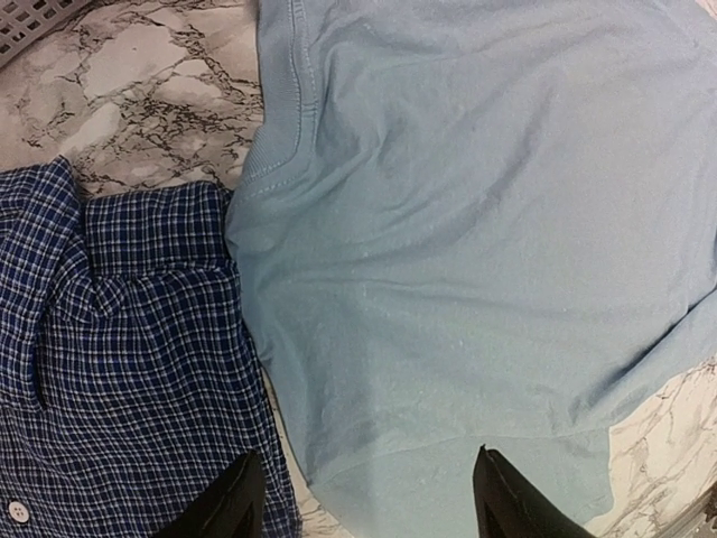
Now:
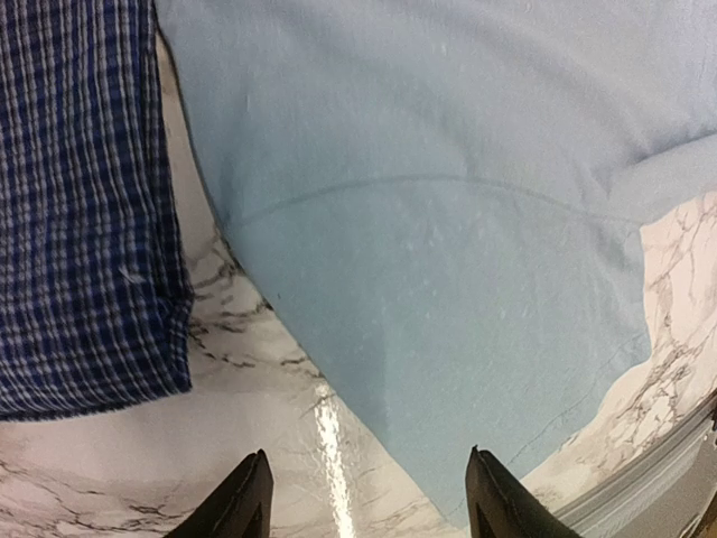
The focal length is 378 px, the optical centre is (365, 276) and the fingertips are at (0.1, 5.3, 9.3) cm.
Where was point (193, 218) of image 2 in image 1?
[299, 488]
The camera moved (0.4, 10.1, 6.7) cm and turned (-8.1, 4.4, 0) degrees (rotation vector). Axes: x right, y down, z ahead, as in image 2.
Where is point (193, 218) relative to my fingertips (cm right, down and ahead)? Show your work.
Match in image 1: (299, 488)
Lens distortion: too large to triangulate
Depth by eye ≈ 11.6 cm
Right of the camera ≈ -5.7 cm
Down from the camera ≈ -1.9 cm
From the fingertips = (right, down, depth) - fingertips = (-5.7, -1.9, 11.6) - (0.1, 5.3, 9.3) = (-5.8, -7.2, 2.3) cm
Between the fingers? no
